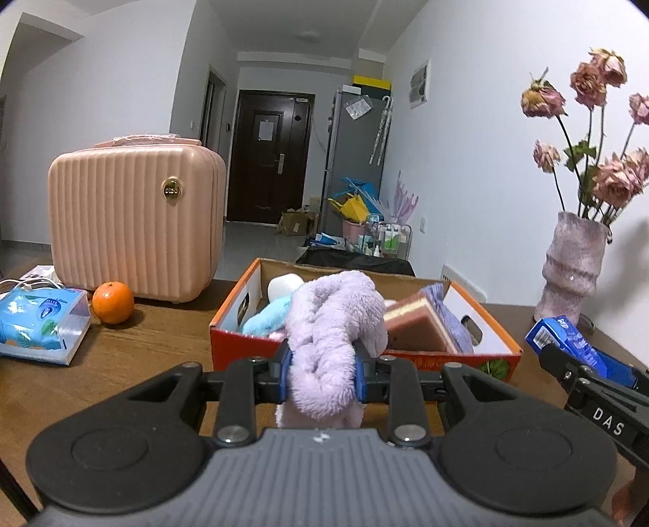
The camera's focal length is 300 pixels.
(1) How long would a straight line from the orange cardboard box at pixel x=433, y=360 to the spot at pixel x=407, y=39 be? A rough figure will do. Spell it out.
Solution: two hundred ninety-eight centimetres
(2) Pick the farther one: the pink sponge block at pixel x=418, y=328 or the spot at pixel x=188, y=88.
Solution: the spot at pixel x=188, y=88
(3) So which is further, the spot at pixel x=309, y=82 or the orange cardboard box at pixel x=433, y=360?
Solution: the spot at pixel x=309, y=82
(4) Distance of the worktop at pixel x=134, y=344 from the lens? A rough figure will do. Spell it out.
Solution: thirty-one centimetres
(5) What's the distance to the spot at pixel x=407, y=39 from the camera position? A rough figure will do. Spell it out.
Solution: two hundred twelve centimetres
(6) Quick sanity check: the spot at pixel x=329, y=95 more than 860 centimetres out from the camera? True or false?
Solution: false
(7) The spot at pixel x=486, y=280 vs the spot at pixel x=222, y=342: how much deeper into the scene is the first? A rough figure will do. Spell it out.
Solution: eighty-four centimetres
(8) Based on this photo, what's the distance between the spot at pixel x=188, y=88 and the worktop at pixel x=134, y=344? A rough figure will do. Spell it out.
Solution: two hundred eighty-eight centimetres
